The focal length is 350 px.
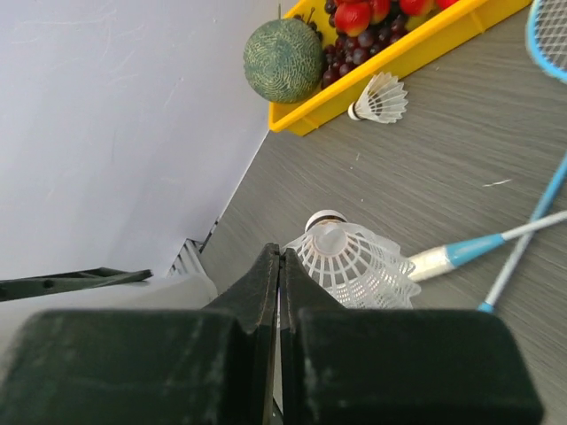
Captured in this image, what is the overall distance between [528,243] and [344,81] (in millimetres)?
283

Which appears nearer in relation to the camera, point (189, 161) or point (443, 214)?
point (443, 214)

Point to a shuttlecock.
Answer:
(353, 263)

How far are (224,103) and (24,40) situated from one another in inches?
12.69

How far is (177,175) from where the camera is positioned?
713 mm

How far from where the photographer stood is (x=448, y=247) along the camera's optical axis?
1.070ft

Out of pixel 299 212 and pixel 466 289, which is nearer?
pixel 466 289

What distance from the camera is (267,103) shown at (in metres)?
0.731

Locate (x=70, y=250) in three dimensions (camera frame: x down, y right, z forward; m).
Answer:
(0.075, -0.424, 0.680)

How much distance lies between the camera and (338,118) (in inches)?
20.92

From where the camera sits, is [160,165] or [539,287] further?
[160,165]

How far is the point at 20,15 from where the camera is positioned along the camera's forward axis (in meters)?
0.490

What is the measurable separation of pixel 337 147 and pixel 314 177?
5.7 centimetres

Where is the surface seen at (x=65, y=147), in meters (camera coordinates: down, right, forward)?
(-0.112, -0.379, 0.593)

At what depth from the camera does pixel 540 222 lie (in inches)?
11.26

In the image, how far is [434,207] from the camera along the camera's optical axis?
0.375 meters

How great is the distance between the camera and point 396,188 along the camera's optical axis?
41.9 cm

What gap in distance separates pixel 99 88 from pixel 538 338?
67.1 cm
